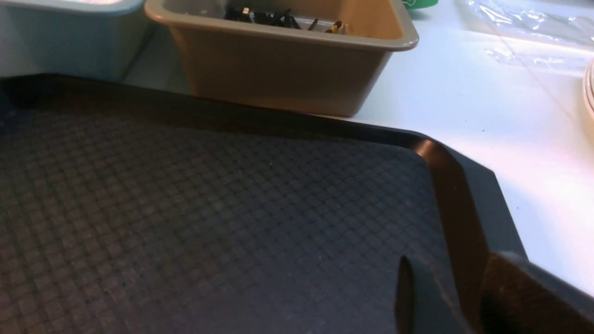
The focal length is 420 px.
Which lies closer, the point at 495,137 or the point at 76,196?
the point at 76,196

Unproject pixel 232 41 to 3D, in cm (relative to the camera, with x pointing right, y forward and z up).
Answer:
(-6.0, 34.5, 10.9)

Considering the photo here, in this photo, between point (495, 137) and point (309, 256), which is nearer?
point (309, 256)

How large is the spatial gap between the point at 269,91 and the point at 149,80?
130 mm

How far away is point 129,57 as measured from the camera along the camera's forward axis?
42.4 centimetres

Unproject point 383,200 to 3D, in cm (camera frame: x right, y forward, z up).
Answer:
(6.1, 33.0, -2.0)

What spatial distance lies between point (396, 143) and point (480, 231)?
129mm

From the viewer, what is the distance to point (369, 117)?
43.2 centimetres

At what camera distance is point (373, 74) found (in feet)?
1.248

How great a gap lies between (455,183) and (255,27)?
20.1 centimetres

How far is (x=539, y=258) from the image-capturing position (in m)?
0.312

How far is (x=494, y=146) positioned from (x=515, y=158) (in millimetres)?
22

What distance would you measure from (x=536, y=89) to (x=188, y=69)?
411 millimetres

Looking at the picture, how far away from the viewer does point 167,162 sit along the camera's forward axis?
0.337 metres

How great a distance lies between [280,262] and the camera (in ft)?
0.902

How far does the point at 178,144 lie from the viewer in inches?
13.99

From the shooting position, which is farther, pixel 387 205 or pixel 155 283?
pixel 387 205

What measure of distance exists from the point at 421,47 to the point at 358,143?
0.869ft

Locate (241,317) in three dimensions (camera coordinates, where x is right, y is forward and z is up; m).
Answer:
(-0.037, 0.243, -0.082)

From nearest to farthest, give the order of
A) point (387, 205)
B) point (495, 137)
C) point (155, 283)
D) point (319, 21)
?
point (155, 283) < point (387, 205) < point (495, 137) < point (319, 21)

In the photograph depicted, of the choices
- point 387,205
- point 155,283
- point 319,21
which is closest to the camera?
point 155,283

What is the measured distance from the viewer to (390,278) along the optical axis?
27.6 cm

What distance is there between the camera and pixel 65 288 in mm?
245
